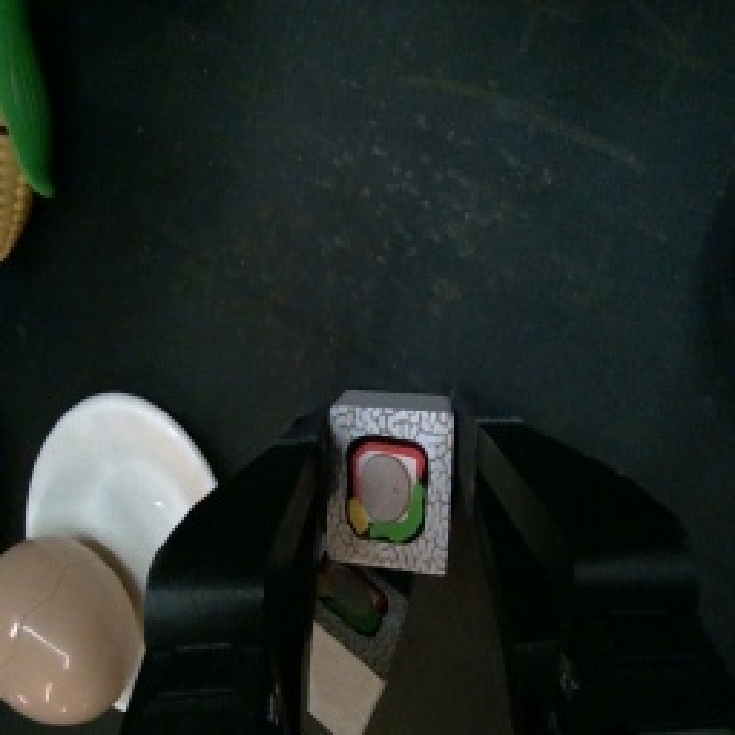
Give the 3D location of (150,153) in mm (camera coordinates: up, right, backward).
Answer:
(63, -84, -174)

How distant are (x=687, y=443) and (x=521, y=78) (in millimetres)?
94

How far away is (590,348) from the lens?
0.134 meters

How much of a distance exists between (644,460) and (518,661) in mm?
65

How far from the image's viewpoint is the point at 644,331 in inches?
5.10

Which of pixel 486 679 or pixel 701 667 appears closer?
pixel 701 667

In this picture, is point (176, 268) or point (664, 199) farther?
point (176, 268)

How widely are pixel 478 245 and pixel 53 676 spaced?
0.585 feet

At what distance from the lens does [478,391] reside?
14.5 cm

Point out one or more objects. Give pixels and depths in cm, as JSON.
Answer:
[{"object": "black table", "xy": [546, 199], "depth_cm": 13.5}]

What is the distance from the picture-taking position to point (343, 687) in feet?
0.418

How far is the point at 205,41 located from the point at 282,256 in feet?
0.221

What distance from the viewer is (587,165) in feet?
0.430

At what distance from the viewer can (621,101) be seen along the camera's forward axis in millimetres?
127

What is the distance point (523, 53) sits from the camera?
5.28 inches

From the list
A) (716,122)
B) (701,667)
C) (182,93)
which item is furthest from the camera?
(182,93)

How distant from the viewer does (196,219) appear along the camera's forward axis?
0.170 meters

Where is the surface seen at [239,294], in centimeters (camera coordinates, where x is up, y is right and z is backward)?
(2.1, -4.7, -16.7)
